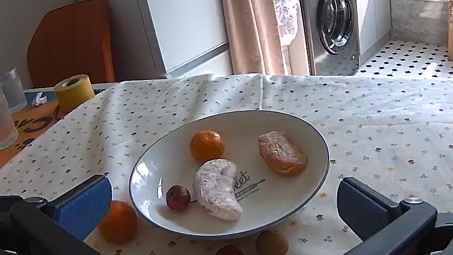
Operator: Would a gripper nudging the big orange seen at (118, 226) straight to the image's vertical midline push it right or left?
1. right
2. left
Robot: 1. right
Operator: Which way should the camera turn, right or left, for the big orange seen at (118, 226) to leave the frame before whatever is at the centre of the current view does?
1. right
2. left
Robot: 1. right
